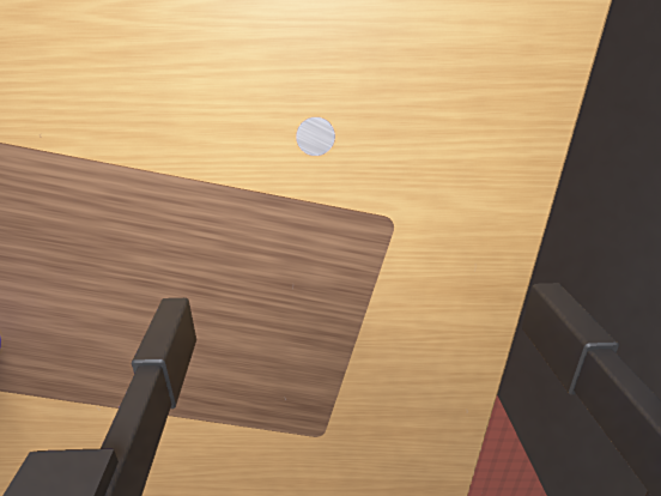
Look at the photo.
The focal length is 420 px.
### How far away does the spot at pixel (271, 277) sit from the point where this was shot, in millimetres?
~289mm

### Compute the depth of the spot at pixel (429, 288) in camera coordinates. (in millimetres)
~301mm

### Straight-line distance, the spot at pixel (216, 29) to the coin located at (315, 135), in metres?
~0.076m

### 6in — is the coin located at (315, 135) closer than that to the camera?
No

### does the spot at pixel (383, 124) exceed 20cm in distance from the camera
Yes

